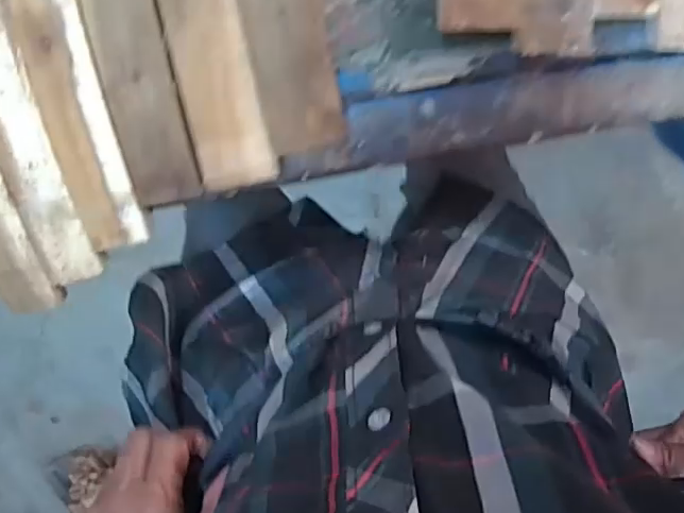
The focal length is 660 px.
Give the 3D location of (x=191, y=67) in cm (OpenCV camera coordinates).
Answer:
(-8.8, -10.7, 35.9)

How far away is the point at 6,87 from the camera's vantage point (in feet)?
1.16

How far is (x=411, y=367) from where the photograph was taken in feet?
1.09

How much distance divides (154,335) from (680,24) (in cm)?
43.6

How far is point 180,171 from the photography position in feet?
1.28

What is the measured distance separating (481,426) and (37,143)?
30.6cm

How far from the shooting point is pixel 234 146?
0.38 metres

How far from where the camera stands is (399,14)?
367 mm

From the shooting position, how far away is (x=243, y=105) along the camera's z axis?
0.37 m

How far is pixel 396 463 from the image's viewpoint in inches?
10.40

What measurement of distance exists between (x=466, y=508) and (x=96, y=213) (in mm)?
290

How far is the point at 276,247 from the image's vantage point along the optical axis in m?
0.56

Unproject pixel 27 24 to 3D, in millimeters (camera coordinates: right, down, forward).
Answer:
(-189, -132, 339)

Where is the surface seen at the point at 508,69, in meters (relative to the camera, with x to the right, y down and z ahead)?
(0.102, -0.115, 0.384)

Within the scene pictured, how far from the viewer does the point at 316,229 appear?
557mm
